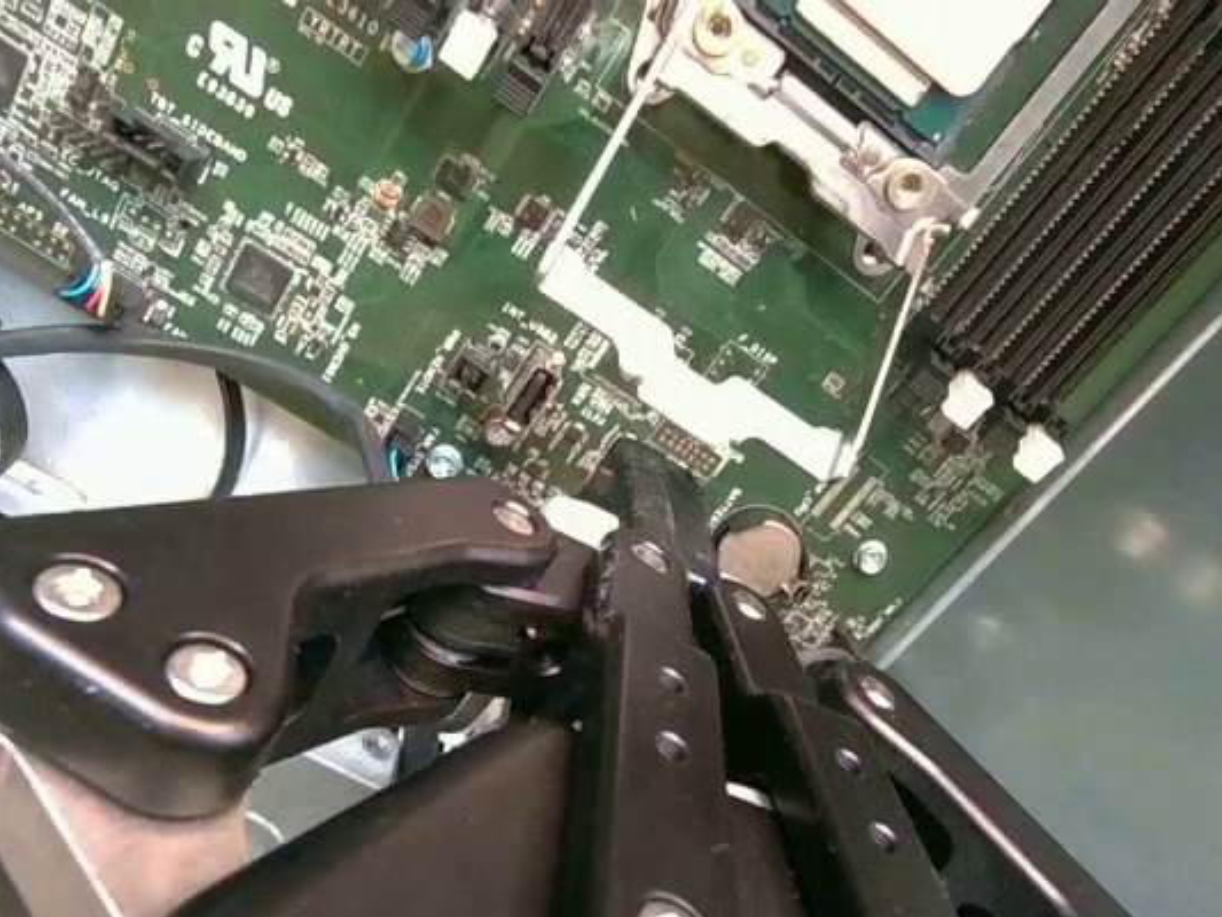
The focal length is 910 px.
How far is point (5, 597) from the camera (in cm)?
6.5
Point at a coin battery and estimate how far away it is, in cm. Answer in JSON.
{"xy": [771, 553], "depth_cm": 21.0}
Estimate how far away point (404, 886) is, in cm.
6.4
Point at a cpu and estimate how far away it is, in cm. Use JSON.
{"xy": [931, 35], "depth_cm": 16.0}
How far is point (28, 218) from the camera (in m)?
0.180
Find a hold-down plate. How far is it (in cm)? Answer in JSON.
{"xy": [652, 333], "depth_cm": 19.2}
